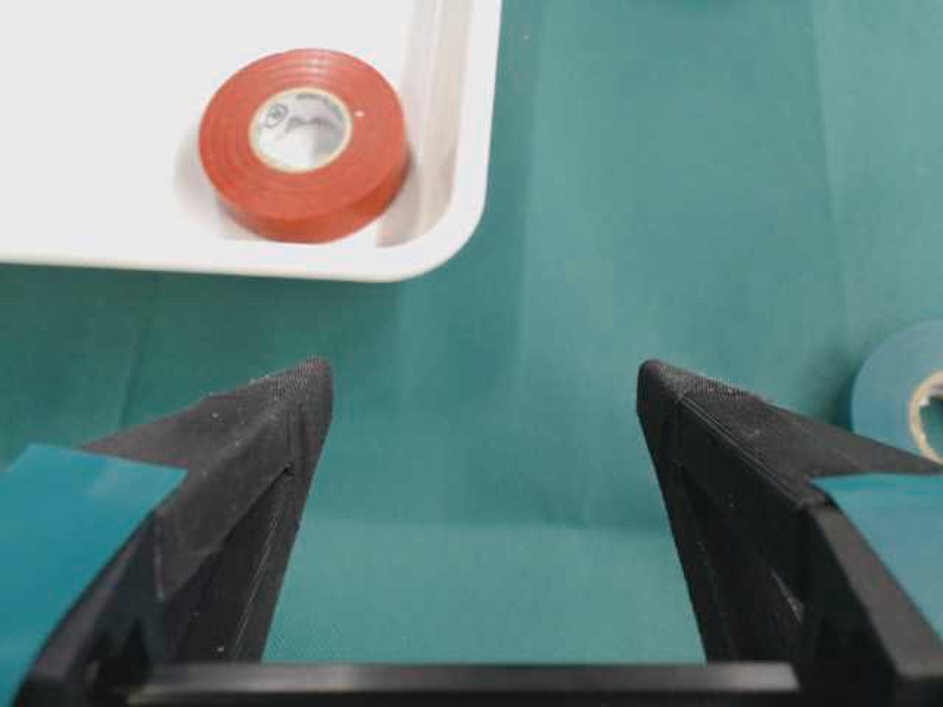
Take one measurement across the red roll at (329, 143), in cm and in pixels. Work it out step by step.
Physical span: about 7.1 cm
Opposite edges: (200, 157), (404, 135)
Apparent span = sqrt((404 - 200)^2 + (157 - 135)^2) = 205 px
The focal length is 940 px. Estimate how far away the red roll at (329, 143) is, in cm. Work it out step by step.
Distance = focal length * physical span / apparent span = 940 * 7.1 / 205 = 32.6 cm
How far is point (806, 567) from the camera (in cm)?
9.8
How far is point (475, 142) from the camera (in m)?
0.299
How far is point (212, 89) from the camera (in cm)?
36.1
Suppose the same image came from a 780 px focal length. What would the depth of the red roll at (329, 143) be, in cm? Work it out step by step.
Distance = focal length * physical span / apparent span = 780 * 7.1 / 205 = 27.0 cm
